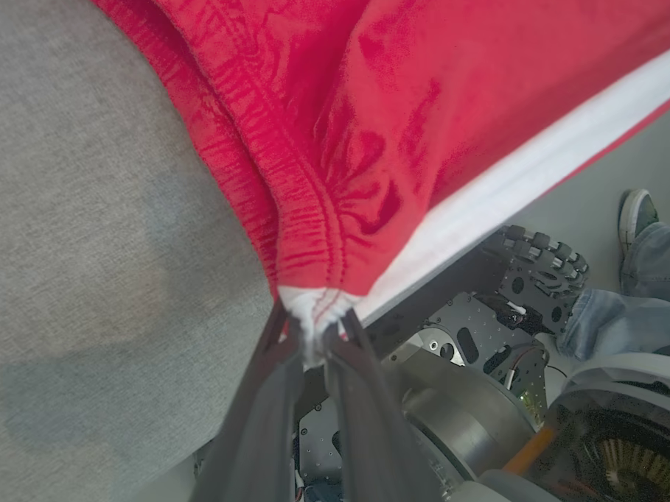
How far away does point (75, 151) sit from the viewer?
0.422 feet

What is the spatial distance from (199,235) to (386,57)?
112mm

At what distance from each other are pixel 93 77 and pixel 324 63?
88 mm

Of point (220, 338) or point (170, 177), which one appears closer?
point (170, 177)

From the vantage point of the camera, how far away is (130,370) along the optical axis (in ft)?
0.498

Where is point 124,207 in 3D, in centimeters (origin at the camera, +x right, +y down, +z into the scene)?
(-8.3, -1.7, 13.9)

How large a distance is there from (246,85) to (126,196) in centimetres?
6.4

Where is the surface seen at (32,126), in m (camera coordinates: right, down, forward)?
(-0.108, -0.045, 0.121)

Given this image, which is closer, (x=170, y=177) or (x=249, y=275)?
(x=170, y=177)

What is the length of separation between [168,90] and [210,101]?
0.020 m

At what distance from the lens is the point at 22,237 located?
126 millimetres

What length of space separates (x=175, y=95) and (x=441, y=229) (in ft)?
0.365

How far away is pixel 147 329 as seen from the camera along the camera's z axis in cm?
15.2

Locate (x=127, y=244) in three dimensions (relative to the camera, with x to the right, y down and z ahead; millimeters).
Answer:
(-84, -2, 142)

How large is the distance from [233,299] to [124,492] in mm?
102

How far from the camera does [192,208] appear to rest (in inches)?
5.93

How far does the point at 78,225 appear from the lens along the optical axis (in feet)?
0.437

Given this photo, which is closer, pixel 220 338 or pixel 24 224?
pixel 24 224

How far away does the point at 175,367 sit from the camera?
0.161m

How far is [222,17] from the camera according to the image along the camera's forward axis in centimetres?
12.4

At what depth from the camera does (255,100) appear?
12.6 centimetres
